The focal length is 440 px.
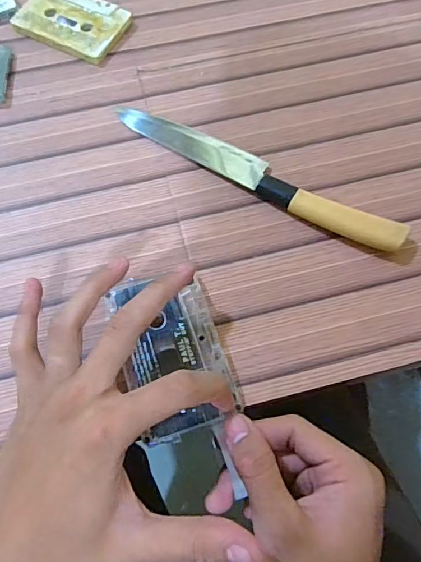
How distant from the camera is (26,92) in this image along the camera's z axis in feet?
1.234

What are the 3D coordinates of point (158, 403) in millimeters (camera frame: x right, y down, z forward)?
(-27, 62, 231)

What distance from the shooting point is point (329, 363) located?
0.297 m

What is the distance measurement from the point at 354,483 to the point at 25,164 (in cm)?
32.2

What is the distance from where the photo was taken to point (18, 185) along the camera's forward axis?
345mm

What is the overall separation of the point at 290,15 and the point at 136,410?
0.390 metres

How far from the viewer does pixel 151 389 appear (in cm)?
23.2

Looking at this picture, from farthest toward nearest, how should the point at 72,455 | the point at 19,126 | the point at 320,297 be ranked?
the point at 19,126 → the point at 320,297 → the point at 72,455

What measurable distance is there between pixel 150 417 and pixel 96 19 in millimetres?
366

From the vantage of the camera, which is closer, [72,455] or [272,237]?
[72,455]

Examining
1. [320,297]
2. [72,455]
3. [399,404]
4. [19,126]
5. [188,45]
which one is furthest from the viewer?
[399,404]

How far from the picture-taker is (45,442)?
0.229m

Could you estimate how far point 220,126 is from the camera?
1.209 feet

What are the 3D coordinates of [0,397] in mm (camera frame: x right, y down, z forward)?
(-135, 75, 283)

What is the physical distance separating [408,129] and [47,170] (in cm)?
29.9

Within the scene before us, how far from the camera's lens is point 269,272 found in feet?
1.050

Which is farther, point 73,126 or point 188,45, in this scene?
point 188,45

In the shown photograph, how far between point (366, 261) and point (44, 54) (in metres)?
0.336

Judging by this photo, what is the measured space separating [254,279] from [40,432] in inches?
6.61

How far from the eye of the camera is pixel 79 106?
0.376 metres

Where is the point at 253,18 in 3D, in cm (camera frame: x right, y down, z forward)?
(4.1, -25.5, 41.9)

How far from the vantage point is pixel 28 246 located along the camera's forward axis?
1.064 ft

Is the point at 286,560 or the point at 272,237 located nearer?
the point at 286,560
